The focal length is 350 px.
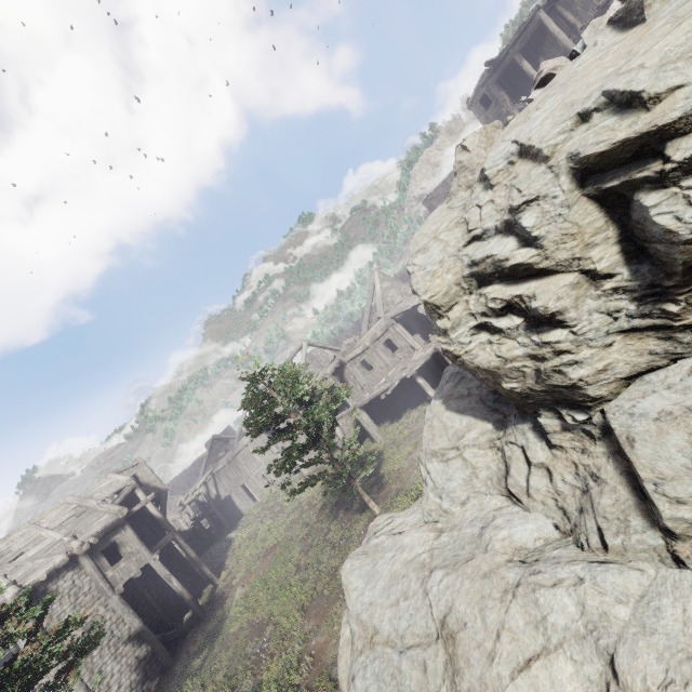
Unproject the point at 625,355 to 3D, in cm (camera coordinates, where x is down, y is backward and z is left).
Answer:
(12, -436, -352)

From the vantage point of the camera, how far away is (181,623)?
19.7 metres

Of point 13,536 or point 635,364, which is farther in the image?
point 13,536

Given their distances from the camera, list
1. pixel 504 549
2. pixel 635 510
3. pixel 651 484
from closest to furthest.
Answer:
pixel 651 484
pixel 635 510
pixel 504 549

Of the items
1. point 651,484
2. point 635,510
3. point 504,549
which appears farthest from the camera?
point 504,549

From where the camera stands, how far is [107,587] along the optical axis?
17.1 metres

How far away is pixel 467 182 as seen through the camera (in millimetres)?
6258

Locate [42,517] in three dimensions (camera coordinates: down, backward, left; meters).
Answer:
(10.15, -20.48, 17.96)

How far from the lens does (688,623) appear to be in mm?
3258

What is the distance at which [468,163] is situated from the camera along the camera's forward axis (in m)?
6.23

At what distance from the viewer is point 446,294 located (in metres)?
6.00

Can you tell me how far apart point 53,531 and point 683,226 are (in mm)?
26922

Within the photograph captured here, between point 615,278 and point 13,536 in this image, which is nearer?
point 615,278

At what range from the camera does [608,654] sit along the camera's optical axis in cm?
357

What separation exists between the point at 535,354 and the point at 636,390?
1226 mm

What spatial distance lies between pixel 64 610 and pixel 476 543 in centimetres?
2012

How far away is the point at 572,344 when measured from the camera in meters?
4.53

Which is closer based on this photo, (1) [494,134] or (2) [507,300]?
(2) [507,300]

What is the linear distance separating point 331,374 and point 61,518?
691 inches

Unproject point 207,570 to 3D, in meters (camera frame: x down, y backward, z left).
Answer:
(14.52, -22.39, 8.99)

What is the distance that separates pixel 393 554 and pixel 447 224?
677cm

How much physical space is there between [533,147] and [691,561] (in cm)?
507

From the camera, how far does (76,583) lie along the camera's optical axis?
54.5ft
